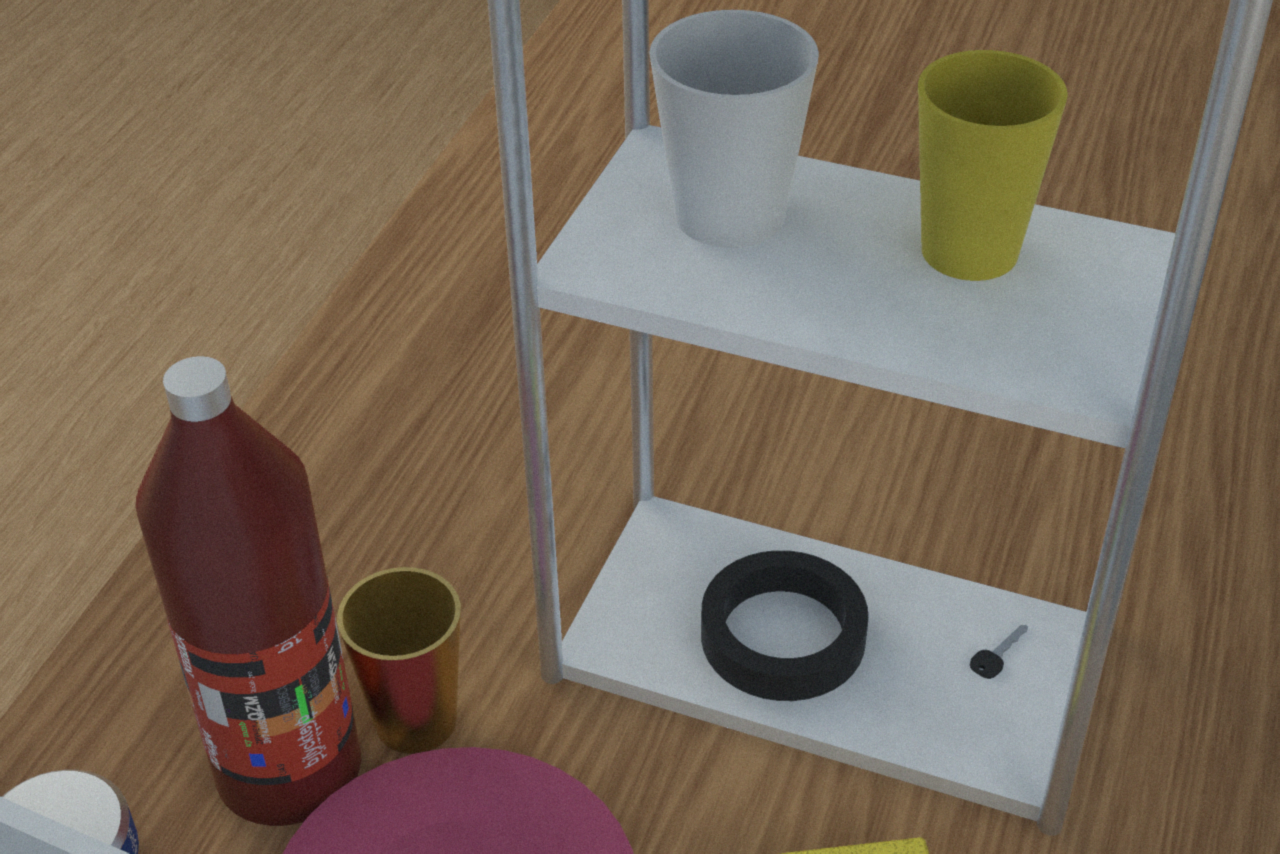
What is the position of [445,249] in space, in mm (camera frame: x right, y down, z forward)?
(-159, -145, 1458)

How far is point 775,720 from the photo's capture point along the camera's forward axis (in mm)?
1083

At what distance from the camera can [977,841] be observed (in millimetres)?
1034

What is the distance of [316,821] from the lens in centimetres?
103.3

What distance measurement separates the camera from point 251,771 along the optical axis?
101.3 cm

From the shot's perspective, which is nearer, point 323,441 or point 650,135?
point 650,135

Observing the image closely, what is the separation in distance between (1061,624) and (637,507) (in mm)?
290

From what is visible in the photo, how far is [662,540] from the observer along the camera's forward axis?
1194 mm

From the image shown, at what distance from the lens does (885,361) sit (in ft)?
2.845

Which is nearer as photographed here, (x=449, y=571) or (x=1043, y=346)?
(x=1043, y=346)

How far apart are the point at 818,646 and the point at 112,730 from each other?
1.446ft

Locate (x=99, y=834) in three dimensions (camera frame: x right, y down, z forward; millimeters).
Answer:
(-303, 229, 1003)

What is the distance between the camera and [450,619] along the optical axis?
1.059 metres

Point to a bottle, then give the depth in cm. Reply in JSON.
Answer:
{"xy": [247, 602], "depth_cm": 91.8}

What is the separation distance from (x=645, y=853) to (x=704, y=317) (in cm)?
33.2

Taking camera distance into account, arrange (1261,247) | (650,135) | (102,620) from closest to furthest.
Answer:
(650,135)
(102,620)
(1261,247)

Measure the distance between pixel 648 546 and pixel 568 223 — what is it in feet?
1.003

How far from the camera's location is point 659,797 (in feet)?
3.475
